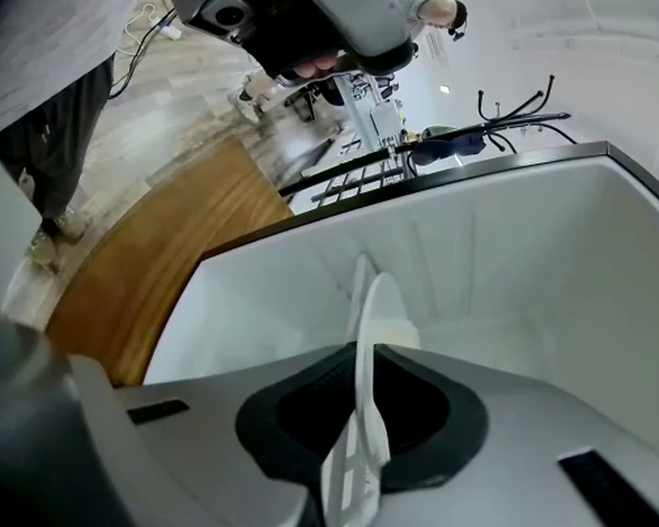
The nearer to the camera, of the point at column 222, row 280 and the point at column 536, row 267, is the point at column 536, row 267.
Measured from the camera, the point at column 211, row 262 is 24.5 centimetres away.
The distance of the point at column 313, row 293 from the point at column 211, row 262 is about 14.0 centimetres.
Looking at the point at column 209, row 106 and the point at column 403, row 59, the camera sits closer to the point at column 403, row 59.
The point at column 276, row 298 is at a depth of 25.4 centimetres.
